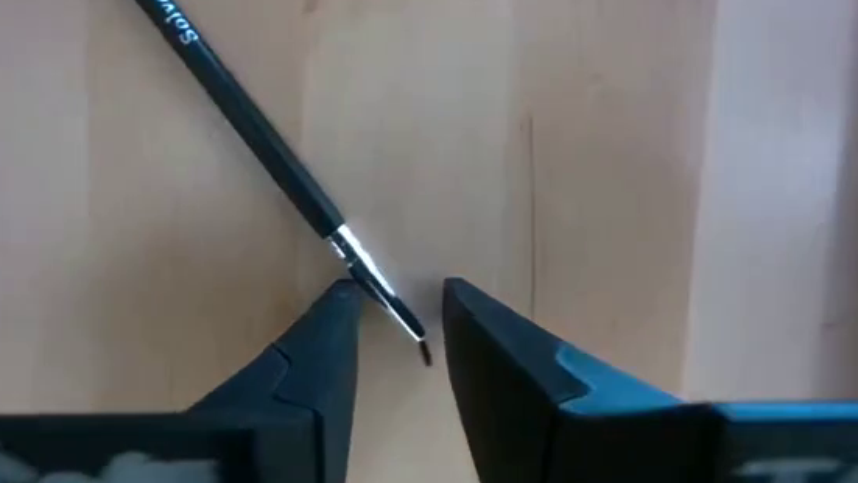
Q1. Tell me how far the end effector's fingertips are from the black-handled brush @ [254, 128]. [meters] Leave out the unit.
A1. 0.049

